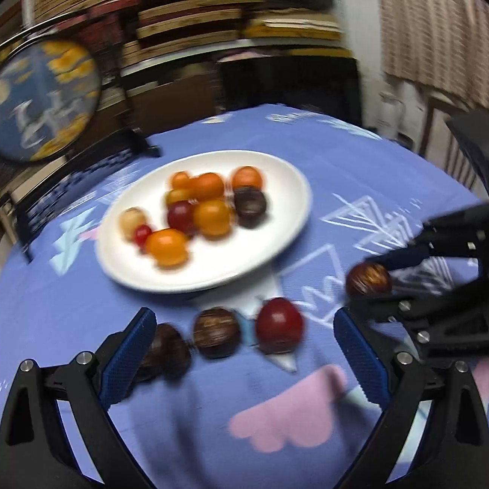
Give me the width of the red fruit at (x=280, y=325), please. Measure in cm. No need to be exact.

It's about 3 centimetres across.

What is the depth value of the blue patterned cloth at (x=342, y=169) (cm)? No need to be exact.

About 32 centimetres.

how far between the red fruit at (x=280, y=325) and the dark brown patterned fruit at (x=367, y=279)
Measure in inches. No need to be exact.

It comes to 3 inches.

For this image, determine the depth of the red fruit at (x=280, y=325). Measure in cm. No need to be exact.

Its depth is about 14 centimetres.

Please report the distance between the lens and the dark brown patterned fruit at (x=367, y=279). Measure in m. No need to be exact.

About 0.15 metres.

